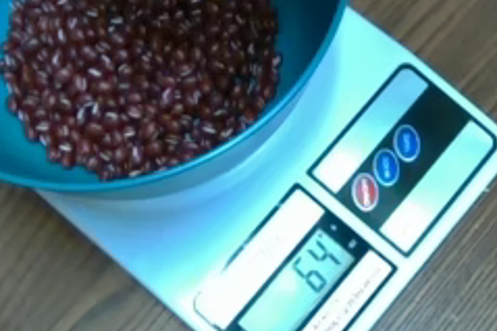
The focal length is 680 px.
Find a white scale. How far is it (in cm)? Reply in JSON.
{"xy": [302, 236], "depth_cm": 28.3}
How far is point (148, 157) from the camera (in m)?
0.257
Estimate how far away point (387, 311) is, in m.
0.294
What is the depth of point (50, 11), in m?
0.275
